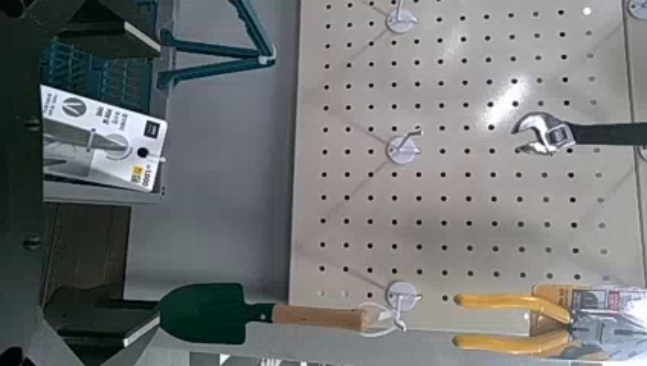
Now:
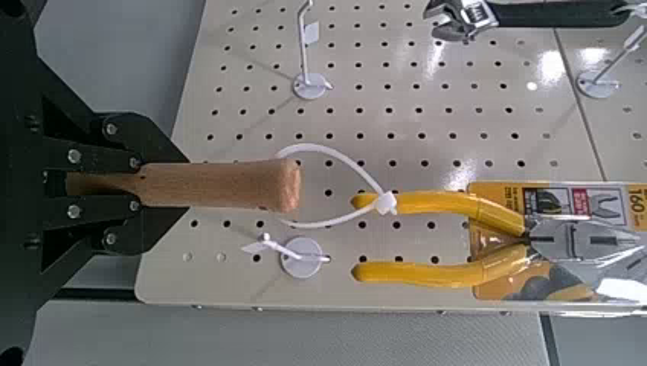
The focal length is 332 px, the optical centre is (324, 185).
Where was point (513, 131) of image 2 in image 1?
[572, 196]
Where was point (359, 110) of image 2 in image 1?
[443, 174]
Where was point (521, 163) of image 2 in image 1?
[574, 225]
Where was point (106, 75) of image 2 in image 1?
[218, 121]
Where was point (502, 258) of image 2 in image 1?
[551, 339]
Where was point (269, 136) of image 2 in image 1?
[370, 197]
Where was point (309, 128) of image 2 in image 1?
[402, 191]
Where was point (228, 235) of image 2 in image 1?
[347, 278]
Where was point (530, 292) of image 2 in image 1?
[566, 353]
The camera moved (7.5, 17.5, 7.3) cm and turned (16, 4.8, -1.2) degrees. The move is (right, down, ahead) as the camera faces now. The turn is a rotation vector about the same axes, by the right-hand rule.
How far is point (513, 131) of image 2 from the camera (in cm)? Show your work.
Match in image 1: (572, 196)
Lens distortion: small
With the camera's turn undone = (572, 196) rotated by (-16, -4.8, 1.2) degrees = (541, 294)
Parallax in y = 294 - 131 = 163 px
Pixels from centre = 294 - 185 = 109 px
Depth = (focal length * move down - pixels from centre * move ahead) / parallax = (332 * 17.5 - 109 * 7.3) / 163 = (5810 - 795.7) / 163 = 5014.3 / 163 = 30.8 cm
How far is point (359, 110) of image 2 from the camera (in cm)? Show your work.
Match in image 1: (443, 174)
Lens distortion: small
With the camera's turn undone = (443, 174) rotated by (-16, -4.8, 1.2) degrees = (415, 270)
Parallax in y = 270 - 110 = 160 px
Pixels from centre = 270 - 185 = 85 px
Depth = (focal length * move down - pixels from centre * move ahead) / parallax = (332 * 17.5 - 85 * 7.3) / 160 = (5810 - 620.5) / 160 = 5189.5 / 160 = 32.4 cm
